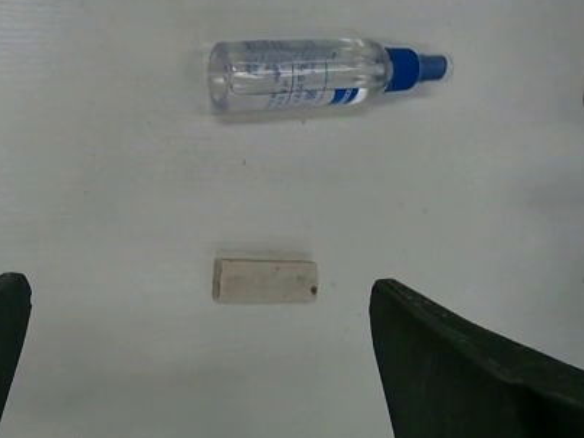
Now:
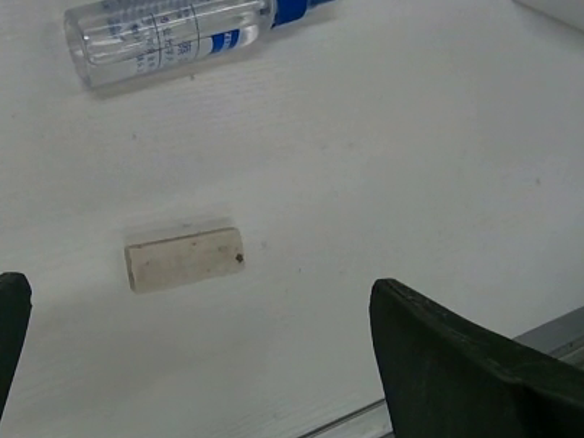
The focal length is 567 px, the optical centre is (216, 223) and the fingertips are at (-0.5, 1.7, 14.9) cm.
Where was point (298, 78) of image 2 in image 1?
[393, 141]
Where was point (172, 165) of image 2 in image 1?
[271, 194]
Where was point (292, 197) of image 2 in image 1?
[367, 246]
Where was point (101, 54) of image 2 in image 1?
[241, 85]
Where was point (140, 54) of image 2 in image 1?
[274, 92]
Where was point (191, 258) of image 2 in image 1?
[272, 281]
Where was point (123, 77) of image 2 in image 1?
[252, 109]
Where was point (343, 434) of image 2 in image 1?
out of view
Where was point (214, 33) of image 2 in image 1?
[338, 88]
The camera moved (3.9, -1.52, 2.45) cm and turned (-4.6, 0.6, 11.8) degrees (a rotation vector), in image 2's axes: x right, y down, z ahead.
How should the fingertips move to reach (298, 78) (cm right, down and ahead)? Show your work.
Same point in image 1: (393, 141)
Lens distortion: small
With the camera's turn undone = (393, 141) rotated by (4.6, -0.6, -11.8) degrees = (364, 60)
Disparity in x = 364 - 298 = 66 px
Pixels from centre = 364 - 216 = 148 px
Depth = (focal length * move right - pixels from centre * move ahead) / disparity = (567 * 3.9 - 148 * 2.45) / 66 = (2211.3 - 362.6) / 66 = 1848.7 / 66 = 28.0 cm
Right of the camera = (x - centre x) * depth / focal length = (298 - 216) * 28.0 / 567 = 4.0 cm
Down from the camera = (y - centre y) * depth / focal length = (78 - 223) * 28.0 / 567 = -7.2 cm
Offset = (right, down, depth) - fingertips = (4.0, -7.2, 28.0) - (-0.5, 1.7, 14.9) = (4.5, -8.9, 13.1) cm
Would closing now pinch that exact spot? no
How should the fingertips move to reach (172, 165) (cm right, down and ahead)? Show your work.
Same point in image 1: (271, 194)
Lens distortion: small
With the camera's turn undone = (271, 194) rotated by (4.6, -0.6, -11.8) degrees = (254, 138)
Disparity in x = 254 - 172 = 82 px
Pixels from centre = 254 - 216 = 38 px
Depth = (focal length * move right - pixels from centre * move ahead) / disparity = (567 * 3.9 - 38 * 2.45) / 82 = (2211.3 - 93.1) / 82 = 2118.2 / 82 = 25.8 cm
Right of the camera = (x - centre x) * depth / focal length = (172 - 216) * 25.8 / 567 = -2.0 cm
Down from the camera = (y - centre y) * depth / focal length = (165 - 223) * 25.8 / 567 = -2.6 cm
Offset = (right, down, depth) - fingertips = (-2.0, -2.6, 25.8) - (-0.5, 1.7, 14.9) = (-1.5, -4.3, 10.9) cm
Would closing now pinch that exact spot? no
